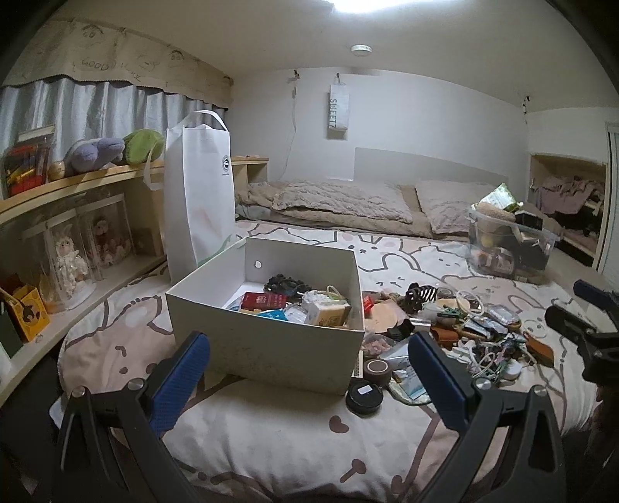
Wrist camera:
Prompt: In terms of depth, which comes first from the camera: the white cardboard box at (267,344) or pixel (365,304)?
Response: The white cardboard box at (267,344).

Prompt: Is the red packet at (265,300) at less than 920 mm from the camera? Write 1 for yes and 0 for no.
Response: 1

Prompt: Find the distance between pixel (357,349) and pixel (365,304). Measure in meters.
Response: 0.198 m.

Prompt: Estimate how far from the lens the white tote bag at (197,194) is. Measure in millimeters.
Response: 489 mm.

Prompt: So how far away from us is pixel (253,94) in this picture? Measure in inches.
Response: 49.8 in.

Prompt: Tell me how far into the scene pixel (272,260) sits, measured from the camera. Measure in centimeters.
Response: 56.5 cm.

